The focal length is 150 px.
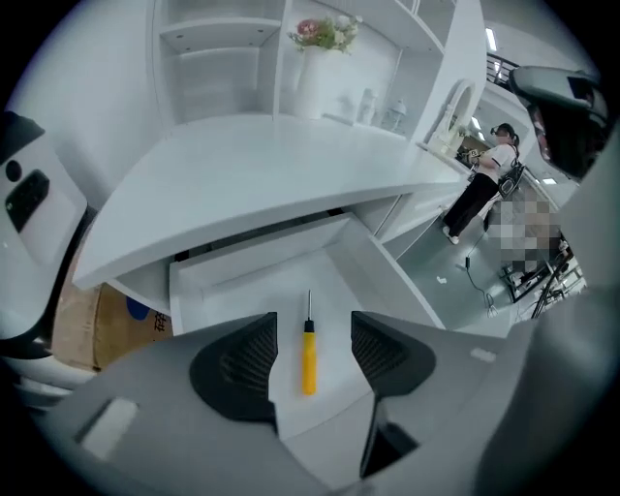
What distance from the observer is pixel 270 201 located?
11.4 centimetres

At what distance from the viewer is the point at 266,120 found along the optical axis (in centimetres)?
30.7

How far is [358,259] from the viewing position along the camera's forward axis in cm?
31.5

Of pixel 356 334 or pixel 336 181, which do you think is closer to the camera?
pixel 356 334

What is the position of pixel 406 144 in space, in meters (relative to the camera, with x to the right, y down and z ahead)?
(0.362, -0.391, 0.443)

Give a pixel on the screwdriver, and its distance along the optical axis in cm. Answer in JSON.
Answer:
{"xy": [307, 356], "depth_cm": 19.7}

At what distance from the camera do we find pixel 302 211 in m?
0.128

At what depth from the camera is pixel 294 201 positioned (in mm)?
119

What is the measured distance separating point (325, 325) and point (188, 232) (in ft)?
0.815

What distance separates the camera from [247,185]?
123 millimetres

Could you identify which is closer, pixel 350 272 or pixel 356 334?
pixel 356 334

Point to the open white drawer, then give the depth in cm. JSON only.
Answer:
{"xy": [223, 281], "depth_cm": 25.1}

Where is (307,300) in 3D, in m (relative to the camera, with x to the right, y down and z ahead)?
(-0.011, 0.105, 0.266)

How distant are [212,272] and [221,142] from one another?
0.215 metres

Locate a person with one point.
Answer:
(480, 190)

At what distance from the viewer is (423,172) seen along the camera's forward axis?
0.246 meters

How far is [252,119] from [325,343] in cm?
54.6

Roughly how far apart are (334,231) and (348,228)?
33mm

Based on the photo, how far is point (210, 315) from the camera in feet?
0.698
